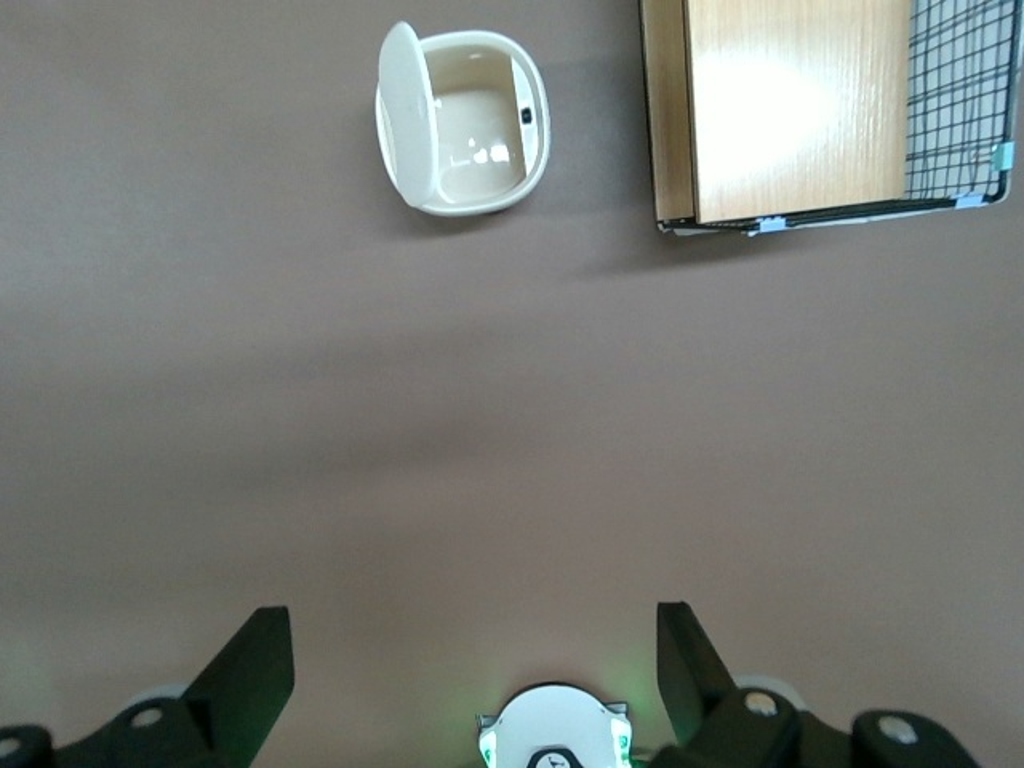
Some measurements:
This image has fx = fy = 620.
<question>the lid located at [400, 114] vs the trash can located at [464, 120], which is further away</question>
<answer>trash can</answer>
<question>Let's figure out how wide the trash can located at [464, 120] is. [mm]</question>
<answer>132</answer>
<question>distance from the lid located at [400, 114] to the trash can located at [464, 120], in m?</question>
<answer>0.162</answer>
